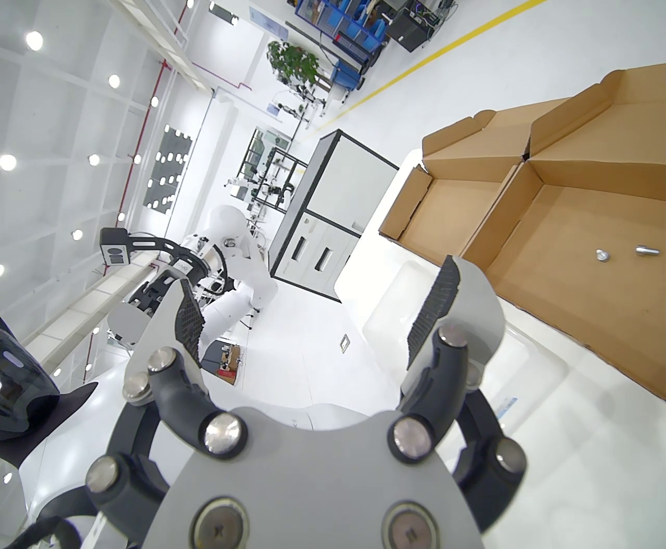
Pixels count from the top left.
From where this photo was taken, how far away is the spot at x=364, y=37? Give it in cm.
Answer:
Approx. 455.0 cm
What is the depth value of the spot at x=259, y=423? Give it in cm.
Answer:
Approx. 6.0 cm
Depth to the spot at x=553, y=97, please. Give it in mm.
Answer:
Approx. 1180 mm
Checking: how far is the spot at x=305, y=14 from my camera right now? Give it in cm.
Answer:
Approx. 440.9 cm
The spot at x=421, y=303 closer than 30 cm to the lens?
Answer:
No
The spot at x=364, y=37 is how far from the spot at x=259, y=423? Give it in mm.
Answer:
Approx. 6398 mm
